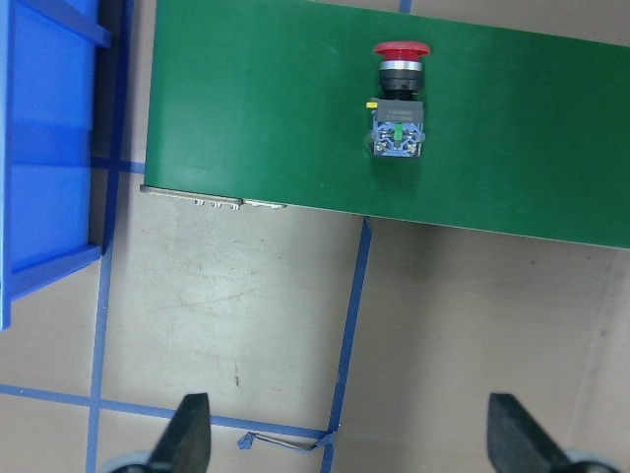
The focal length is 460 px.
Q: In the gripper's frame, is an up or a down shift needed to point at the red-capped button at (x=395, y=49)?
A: up
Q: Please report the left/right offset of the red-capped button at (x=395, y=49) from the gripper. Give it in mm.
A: 41 millimeters to the right
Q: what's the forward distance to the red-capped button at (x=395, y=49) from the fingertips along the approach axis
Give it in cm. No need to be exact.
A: 19 centimeters
